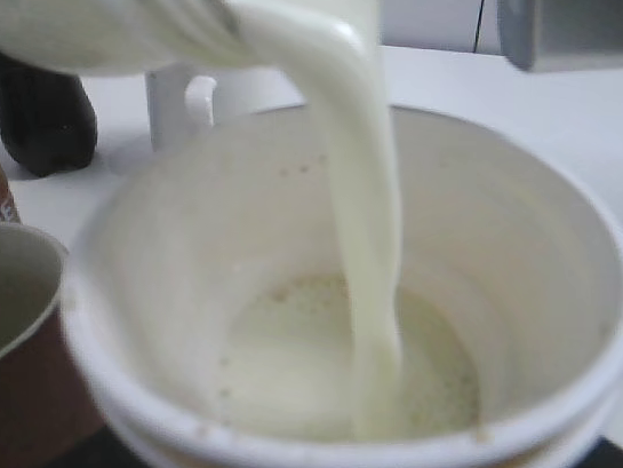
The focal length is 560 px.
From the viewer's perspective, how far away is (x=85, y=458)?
0.237ft

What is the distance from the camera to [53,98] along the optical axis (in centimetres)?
38.2

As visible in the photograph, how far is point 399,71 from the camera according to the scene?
0.60 meters

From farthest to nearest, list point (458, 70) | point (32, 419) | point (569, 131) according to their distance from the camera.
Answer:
point (458, 70) > point (569, 131) > point (32, 419)

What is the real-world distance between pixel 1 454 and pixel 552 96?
541 millimetres

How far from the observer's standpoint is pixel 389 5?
2.224ft

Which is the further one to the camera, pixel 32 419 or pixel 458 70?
pixel 458 70

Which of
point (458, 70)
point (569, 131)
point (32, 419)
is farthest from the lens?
point (458, 70)

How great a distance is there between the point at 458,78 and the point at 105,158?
0.36m

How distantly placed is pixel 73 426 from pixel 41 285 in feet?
0.17

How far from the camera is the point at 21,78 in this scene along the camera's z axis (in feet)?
1.20

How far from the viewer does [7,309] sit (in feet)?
0.70

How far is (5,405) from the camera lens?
0.503ft

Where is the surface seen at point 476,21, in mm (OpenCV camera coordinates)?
(197, -255, 667)

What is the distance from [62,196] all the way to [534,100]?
0.42 metres

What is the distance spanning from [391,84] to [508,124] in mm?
132

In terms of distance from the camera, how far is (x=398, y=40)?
695 millimetres

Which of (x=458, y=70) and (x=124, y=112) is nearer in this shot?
(x=124, y=112)

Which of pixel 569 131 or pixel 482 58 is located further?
pixel 482 58

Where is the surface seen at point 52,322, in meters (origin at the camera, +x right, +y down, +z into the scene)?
(-0.074, 0.025, 0.164)

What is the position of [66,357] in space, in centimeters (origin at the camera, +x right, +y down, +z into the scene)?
(-7.1, 3.6, 16.8)

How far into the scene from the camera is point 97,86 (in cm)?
53.6

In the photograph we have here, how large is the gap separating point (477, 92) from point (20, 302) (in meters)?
0.47
